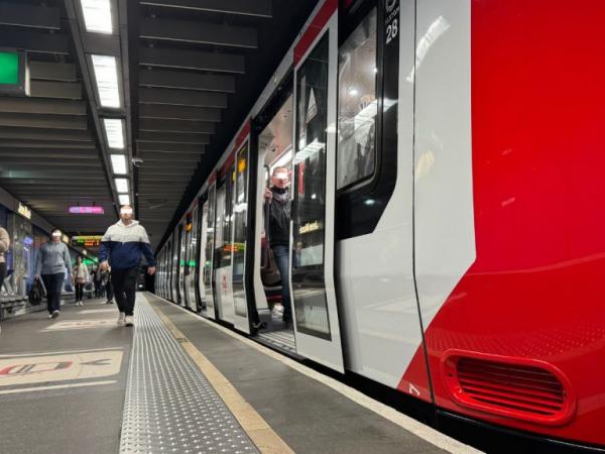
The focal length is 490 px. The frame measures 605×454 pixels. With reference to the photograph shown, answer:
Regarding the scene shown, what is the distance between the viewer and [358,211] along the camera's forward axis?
2.61 meters

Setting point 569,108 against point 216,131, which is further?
point 216,131

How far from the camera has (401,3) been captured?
7.54ft

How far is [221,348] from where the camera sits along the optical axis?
4120 millimetres

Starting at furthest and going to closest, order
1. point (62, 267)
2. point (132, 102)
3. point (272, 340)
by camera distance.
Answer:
point (62, 267)
point (132, 102)
point (272, 340)

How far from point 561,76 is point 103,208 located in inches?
722

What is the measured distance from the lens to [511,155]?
1.66 m

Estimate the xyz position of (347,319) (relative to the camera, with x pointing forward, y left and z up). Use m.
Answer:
(2.64, -0.24, -0.50)

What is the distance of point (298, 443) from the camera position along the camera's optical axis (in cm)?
175

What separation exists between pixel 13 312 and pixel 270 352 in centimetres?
866

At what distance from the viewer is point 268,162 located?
9.23 meters

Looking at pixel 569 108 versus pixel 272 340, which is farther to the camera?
pixel 272 340

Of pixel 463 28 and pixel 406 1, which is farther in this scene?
pixel 406 1

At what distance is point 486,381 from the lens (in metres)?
1.74

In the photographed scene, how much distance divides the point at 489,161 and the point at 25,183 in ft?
49.7

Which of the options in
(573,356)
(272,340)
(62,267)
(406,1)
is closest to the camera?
(573,356)

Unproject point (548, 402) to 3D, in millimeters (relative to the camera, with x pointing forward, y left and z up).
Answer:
(1565, -799, -569)

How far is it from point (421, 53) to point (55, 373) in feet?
9.80

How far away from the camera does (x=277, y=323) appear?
6.14 metres

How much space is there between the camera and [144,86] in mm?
6720

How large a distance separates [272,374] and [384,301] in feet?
3.34

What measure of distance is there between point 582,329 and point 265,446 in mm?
1094

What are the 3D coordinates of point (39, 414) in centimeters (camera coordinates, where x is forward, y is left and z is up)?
(229, 121, -86)
